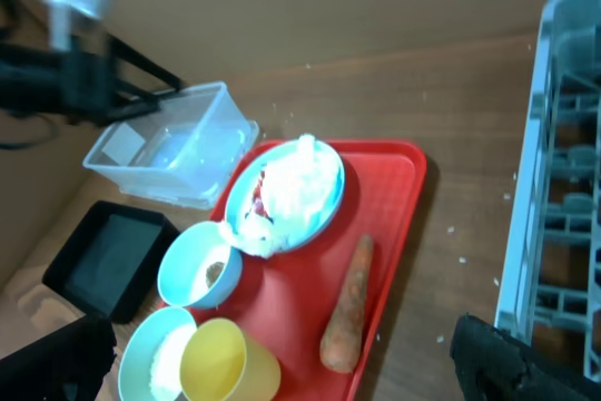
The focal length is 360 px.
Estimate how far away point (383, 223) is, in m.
0.41
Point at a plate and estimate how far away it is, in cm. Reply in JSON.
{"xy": [242, 191], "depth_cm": 55.2}
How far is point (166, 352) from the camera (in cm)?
45.4
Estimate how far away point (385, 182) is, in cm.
44.4
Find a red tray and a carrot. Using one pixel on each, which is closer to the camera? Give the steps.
Red tray: pixel (278, 305), depth: about 42.1 cm
Carrot: pixel (341, 344), depth: about 32.5 cm
Compare the depths: 32.5 < 42.1
Answer: carrot
